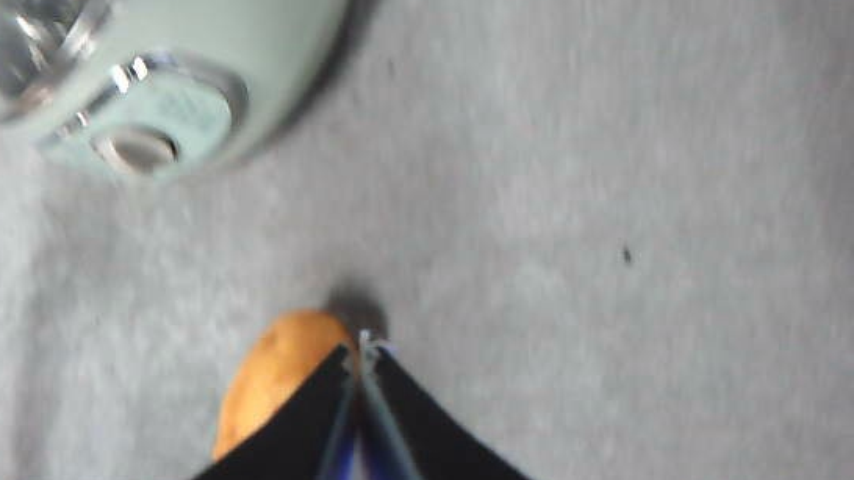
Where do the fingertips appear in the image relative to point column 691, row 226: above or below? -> below
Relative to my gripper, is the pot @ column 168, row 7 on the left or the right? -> left
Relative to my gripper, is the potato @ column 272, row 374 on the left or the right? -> left
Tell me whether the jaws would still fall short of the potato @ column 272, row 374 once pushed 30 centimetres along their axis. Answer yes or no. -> no
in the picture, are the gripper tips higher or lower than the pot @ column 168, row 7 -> lower
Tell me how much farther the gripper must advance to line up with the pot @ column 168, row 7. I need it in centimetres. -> 21.4 centimetres
